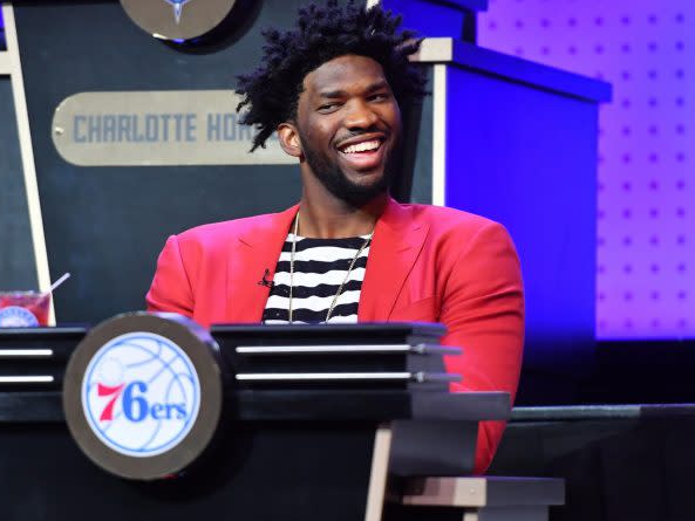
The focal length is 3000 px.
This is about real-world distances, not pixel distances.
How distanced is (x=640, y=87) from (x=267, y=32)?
270 cm

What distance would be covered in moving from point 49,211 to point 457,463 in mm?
2662

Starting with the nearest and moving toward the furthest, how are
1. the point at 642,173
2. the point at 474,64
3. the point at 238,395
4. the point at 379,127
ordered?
1. the point at 238,395
2. the point at 379,127
3. the point at 474,64
4. the point at 642,173

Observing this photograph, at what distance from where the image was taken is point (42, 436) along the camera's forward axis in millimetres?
3163

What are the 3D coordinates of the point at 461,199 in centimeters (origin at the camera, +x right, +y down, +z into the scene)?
(22, -12, 568)

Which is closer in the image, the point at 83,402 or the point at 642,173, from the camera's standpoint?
the point at 83,402

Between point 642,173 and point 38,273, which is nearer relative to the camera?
point 38,273

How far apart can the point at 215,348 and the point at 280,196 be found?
2773 millimetres

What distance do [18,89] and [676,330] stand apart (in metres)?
2.19

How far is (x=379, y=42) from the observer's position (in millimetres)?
4843

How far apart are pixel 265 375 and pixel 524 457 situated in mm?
2119

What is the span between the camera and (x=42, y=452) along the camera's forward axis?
3.17 metres

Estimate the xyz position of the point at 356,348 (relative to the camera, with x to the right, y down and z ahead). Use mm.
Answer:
(9, 88, 2996)

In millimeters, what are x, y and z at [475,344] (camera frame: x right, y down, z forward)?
(181, 119, 4240)

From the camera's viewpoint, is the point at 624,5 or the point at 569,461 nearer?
the point at 569,461

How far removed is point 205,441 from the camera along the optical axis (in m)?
2.96

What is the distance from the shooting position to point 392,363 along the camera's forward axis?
9.87ft

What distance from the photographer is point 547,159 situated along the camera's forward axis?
6193mm

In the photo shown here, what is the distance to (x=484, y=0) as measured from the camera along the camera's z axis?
6.06m

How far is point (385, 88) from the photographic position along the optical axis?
4.75 m

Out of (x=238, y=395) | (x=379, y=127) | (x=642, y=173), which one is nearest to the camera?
(x=238, y=395)

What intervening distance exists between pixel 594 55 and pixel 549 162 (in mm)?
1476

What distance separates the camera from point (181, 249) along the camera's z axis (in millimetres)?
4952
